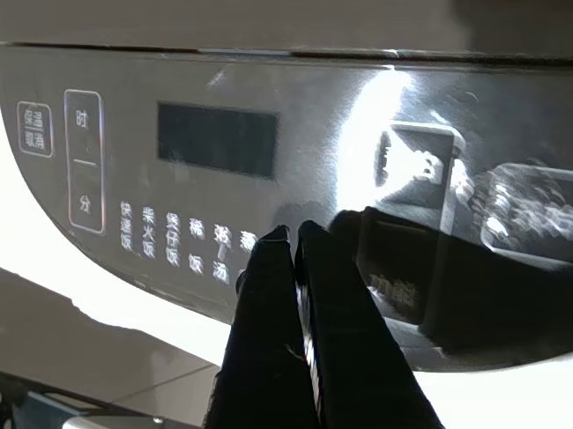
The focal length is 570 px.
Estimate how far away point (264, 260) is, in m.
0.12
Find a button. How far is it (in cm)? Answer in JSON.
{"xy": [86, 181], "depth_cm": 19.3}
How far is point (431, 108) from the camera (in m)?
0.12
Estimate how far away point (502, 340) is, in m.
0.12
